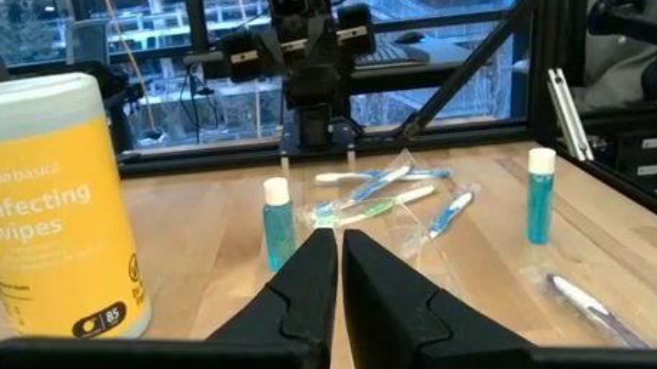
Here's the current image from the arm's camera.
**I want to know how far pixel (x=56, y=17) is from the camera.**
314.7 cm

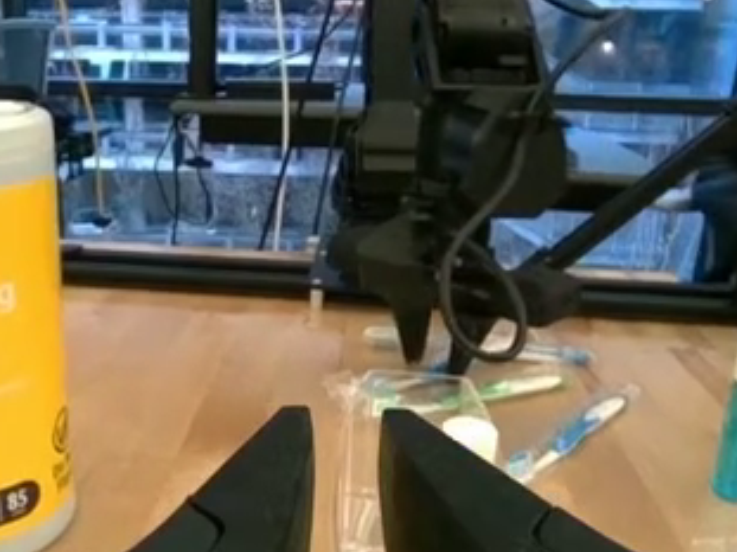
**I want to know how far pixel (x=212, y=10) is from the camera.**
123.3 cm

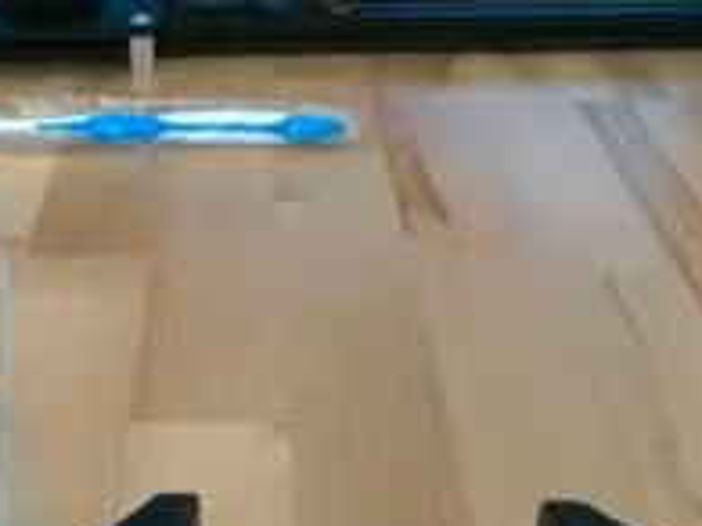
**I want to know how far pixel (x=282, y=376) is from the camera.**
36.2 cm

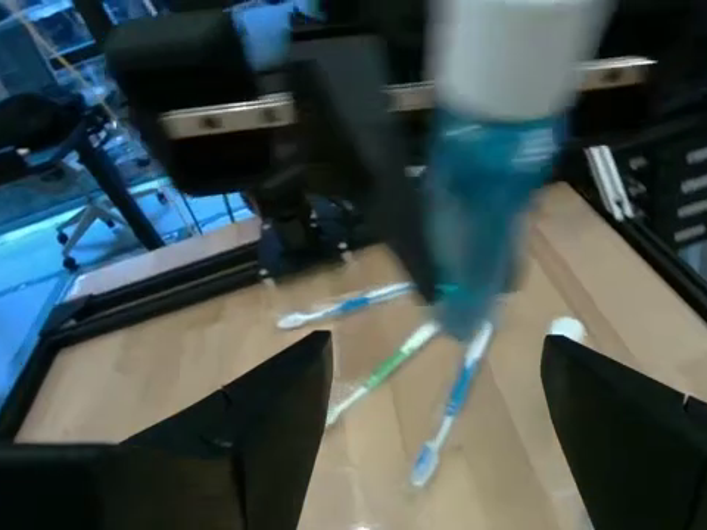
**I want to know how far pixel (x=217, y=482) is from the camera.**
5.4 cm

